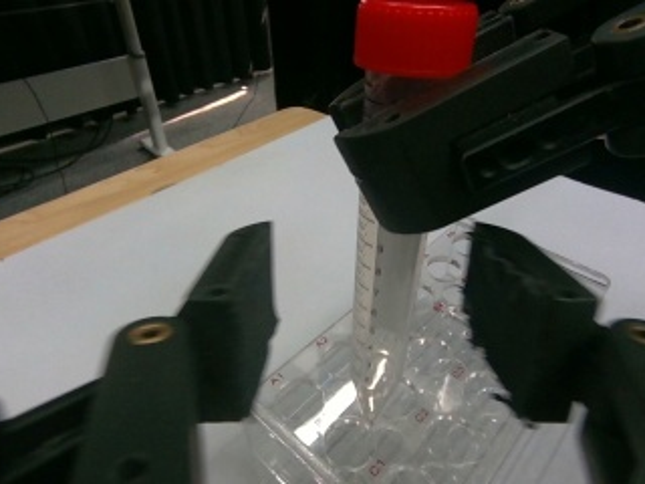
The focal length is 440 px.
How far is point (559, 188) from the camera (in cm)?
39.5
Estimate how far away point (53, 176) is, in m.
1.666
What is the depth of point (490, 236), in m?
0.092
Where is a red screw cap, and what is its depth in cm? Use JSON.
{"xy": [414, 37], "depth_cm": 7.0}
